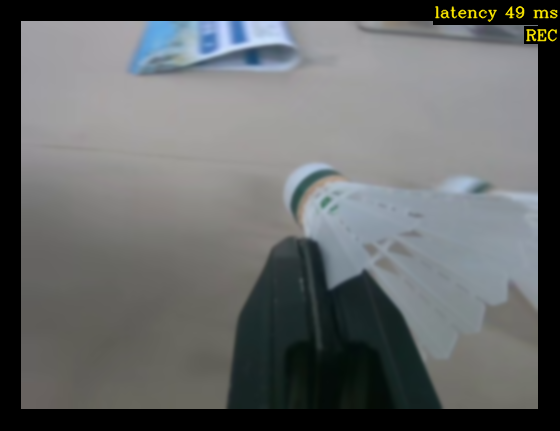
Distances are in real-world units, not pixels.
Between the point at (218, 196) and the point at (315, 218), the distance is 8.1 centimetres.
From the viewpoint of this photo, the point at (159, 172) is 18.0 centimetres away.
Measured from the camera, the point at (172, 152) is 19.3 centimetres away.
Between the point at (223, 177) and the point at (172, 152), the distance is 4.0 centimetres.
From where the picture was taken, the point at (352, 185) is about 10.4 centimetres away.
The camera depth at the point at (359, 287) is 6.7 centimetres.
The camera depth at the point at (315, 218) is 10.1 centimetres.
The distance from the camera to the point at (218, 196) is 16.8 centimetres.
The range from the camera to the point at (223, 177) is 17.8 centimetres.
